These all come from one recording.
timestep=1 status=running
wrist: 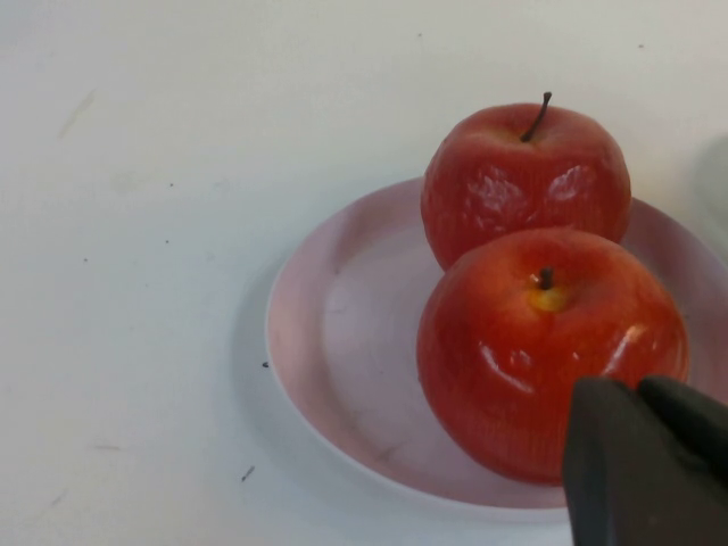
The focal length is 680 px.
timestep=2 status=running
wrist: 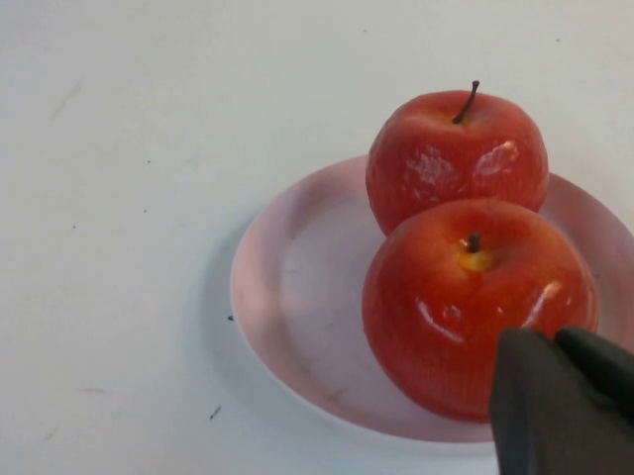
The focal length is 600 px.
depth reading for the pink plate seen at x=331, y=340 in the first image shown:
11 inches
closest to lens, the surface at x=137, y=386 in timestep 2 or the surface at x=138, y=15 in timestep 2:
the surface at x=137, y=386 in timestep 2
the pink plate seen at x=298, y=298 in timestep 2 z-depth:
11 inches
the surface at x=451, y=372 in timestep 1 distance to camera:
8 inches
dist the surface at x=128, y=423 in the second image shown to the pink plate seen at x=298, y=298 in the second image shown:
4 inches
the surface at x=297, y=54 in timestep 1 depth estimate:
20 inches
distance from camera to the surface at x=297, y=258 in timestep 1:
12 inches
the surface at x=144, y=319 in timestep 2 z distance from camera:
12 inches
